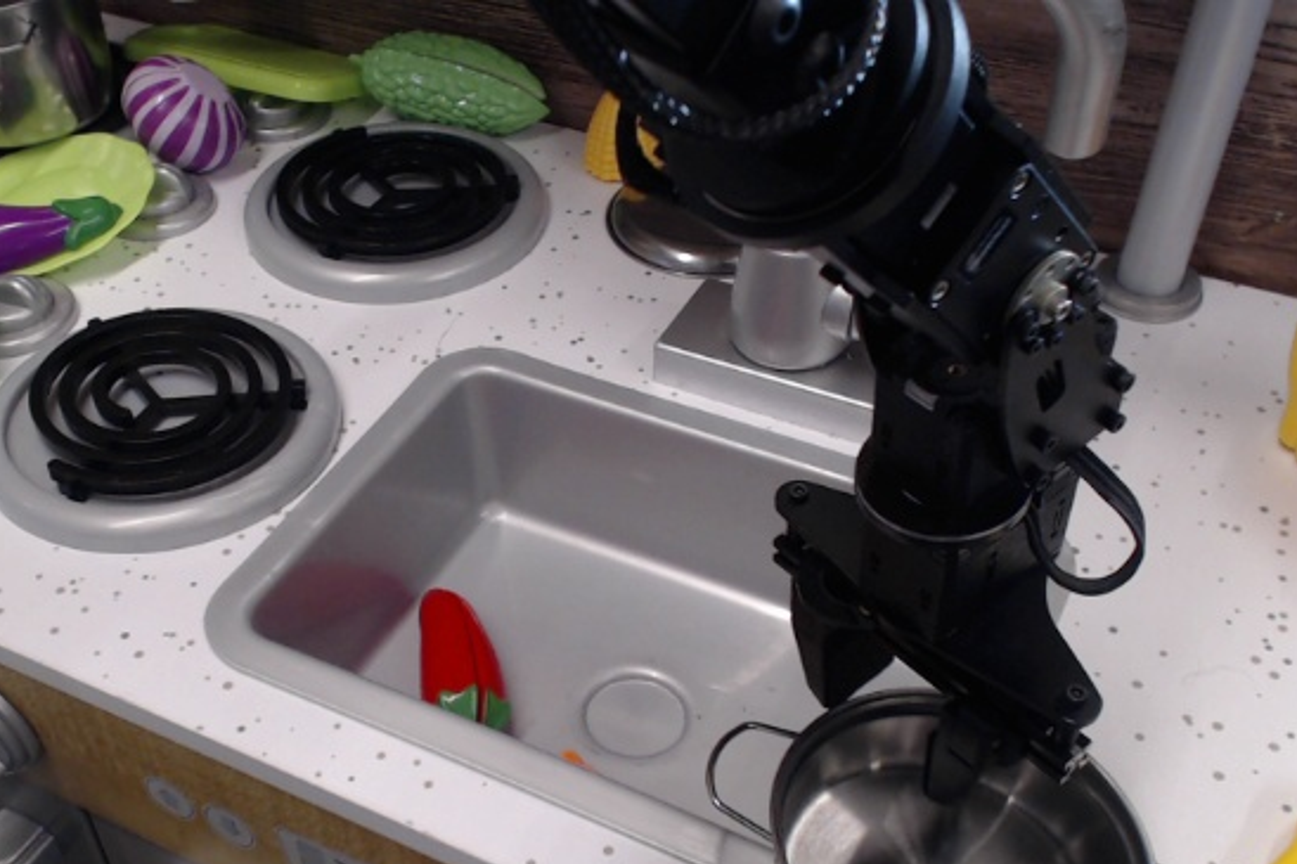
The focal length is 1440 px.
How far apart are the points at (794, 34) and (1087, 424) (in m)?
0.153
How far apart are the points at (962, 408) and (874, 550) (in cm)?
6.4
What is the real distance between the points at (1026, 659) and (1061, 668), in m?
0.008
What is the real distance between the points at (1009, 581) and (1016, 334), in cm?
10.5
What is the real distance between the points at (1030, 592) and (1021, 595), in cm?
0.3
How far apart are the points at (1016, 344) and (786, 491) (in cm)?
12.8
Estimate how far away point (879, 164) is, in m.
0.210
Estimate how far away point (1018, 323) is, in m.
0.270
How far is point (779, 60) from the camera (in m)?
0.194
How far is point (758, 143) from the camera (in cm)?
20.0
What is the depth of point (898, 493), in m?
0.332
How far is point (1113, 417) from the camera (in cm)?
32.1
